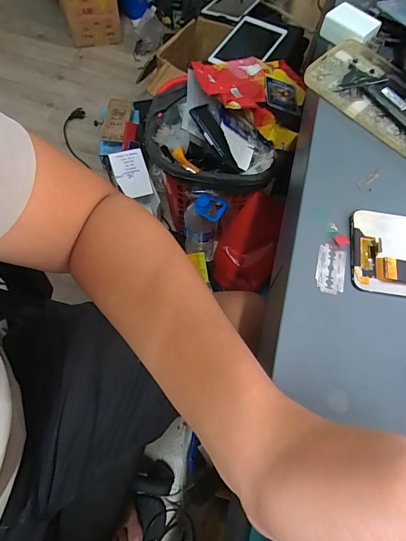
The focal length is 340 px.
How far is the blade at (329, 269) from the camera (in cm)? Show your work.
Endpoints: (333, 245), (328, 293)
Physical span ≈ 3.8 cm
Span in pixels = √((333 − 328)² + (293 − 245)²) = 48 px
Depth = focal length × physical span / span in pixels = 340 × 3.8 / 48 = 26.9 cm
